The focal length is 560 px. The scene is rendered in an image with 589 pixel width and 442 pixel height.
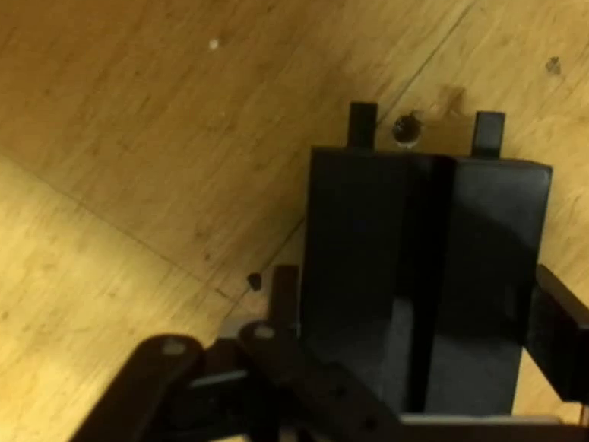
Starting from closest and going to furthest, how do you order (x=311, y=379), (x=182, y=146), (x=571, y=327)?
(x=311, y=379)
(x=571, y=327)
(x=182, y=146)

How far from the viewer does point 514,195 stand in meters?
0.149

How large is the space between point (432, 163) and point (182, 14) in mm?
84

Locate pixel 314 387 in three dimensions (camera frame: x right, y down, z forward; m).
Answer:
(0.003, 0.028, 0.095)

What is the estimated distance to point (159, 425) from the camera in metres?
0.095

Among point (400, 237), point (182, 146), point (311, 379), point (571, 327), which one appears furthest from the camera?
point (182, 146)

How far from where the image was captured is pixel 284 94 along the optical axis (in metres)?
0.171

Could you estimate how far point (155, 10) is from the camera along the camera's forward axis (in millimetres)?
162

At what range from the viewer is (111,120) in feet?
0.562

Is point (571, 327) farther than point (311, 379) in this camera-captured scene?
Yes

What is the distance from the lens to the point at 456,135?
0.177 m

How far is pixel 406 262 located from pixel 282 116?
5.9 centimetres

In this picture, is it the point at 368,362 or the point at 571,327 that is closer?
the point at 571,327

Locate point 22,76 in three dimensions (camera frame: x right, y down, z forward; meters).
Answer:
(-0.080, -0.043, 0.166)

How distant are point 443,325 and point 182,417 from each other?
81mm

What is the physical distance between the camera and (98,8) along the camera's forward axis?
0.530 feet

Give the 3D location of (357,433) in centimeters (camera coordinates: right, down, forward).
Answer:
(1.0, 3.2, 8.4)

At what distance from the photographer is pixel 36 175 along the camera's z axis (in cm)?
17.5

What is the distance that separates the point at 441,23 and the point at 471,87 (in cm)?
2.2

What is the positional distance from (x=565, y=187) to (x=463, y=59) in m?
0.056

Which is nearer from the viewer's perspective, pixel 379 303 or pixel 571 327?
pixel 571 327

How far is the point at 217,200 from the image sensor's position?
0.591 ft

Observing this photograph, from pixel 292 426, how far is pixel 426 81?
116mm
